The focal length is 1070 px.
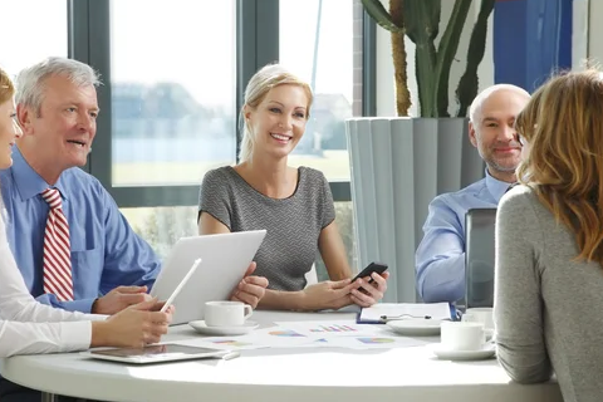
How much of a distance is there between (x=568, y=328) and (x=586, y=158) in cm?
28

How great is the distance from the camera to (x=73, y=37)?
4.71m

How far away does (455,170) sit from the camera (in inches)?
159

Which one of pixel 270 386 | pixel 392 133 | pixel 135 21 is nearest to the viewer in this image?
pixel 270 386

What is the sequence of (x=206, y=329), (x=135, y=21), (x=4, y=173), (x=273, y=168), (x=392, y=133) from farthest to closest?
1. (x=135, y=21)
2. (x=392, y=133)
3. (x=273, y=168)
4. (x=4, y=173)
5. (x=206, y=329)

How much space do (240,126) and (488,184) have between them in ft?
6.54

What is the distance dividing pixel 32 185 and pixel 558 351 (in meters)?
1.45

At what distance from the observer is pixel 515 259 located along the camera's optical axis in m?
1.76

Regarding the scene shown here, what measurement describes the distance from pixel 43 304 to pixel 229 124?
2779 mm

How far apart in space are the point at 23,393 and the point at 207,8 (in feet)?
9.81

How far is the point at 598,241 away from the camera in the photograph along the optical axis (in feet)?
5.65

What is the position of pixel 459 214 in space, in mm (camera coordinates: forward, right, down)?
(3057, 447, 37)

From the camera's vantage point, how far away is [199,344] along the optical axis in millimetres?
2095

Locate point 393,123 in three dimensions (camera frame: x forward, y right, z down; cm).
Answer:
(402, 34, -29)

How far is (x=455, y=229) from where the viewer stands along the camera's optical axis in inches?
119

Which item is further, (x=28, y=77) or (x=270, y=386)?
(x=28, y=77)

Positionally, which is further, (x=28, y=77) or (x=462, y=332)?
(x=28, y=77)

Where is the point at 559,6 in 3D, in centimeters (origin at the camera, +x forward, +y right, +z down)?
(417, 100, -75)

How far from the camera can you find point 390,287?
408cm

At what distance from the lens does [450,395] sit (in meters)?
1.73

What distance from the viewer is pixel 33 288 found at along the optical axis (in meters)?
2.60

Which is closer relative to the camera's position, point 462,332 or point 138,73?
point 462,332

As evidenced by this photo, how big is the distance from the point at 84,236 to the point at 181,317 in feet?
1.79
